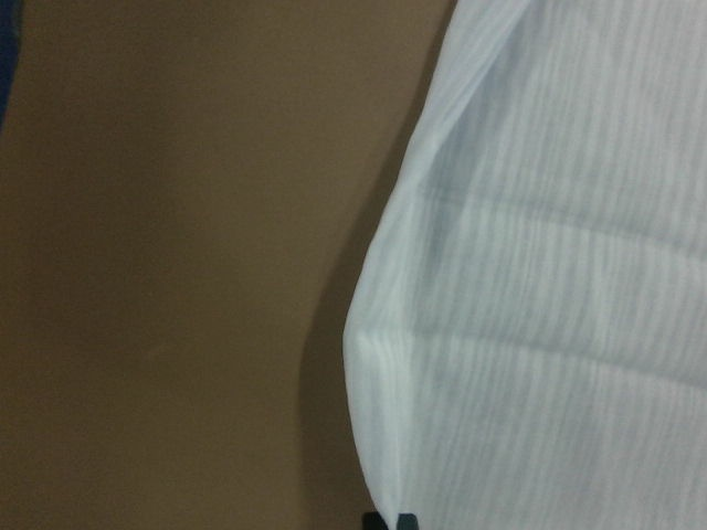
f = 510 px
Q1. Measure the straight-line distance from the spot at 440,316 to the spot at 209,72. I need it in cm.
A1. approximately 11.1 centimetres

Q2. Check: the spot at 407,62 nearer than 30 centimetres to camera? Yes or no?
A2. yes

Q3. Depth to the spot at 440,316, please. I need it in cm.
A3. approximately 17.1 centimetres

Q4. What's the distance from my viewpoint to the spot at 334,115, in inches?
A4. approximately 6.8 inches

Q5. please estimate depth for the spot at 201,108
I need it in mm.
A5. approximately 170 millimetres

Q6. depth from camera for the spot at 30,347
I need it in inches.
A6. approximately 6.6 inches

